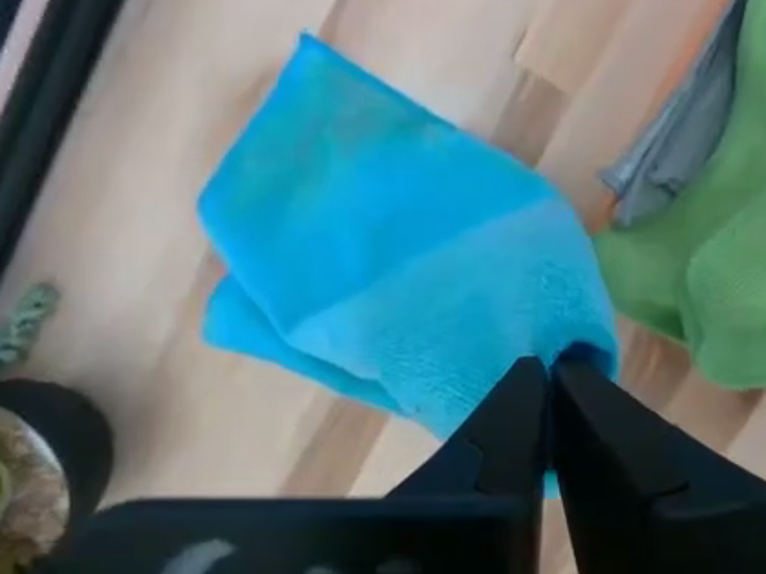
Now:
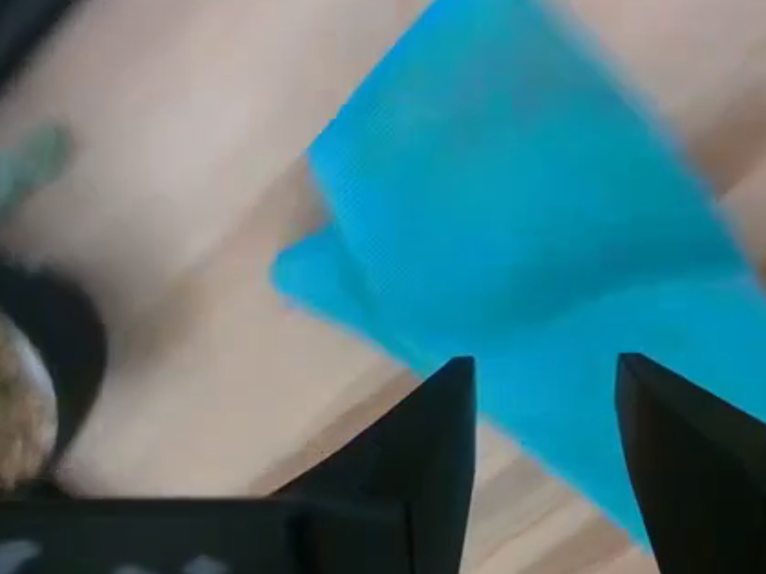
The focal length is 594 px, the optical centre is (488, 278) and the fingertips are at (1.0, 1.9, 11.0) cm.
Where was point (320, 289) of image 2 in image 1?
[243, 335]
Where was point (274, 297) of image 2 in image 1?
[223, 357]
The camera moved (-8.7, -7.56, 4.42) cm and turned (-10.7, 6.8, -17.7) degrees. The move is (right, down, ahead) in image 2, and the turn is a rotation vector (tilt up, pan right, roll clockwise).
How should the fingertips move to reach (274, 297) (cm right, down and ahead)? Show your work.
Match in image 1: (223, 357)
Lens distortion: small
Corrected for the turn = (223, 357) rotated by (10.7, -6.8, 17.7) degrees = (137, 147)
Disparity in y = 147 - 297 = -150 px
Pixels from centre = 147 - 278 = -131 px
Depth = (focal length * move down - pixels from centre * move ahead) / disparity = (594 * (-7.56) - (-131) * 4.42) / (-150) = (-4490.64 - (-579.02)) / (-150) = -3911.62 / (-150) = 26.1 cm
Right of the camera = (x - centre x) * depth / focal length = (274 - 488) * 26.1 / 594 = -9.4 cm
Down from the camera = (y - centre y) * depth / focal length = (297 - 278) * 26.1 / 594 = 0.8 cm
Offset = (right, down, depth) - fingertips = (-9.4, 0.8, 26.1) - (1.0, 1.9, 11.0) = (-10.4, -1.1, 15.1) cm
Between the fingers? no
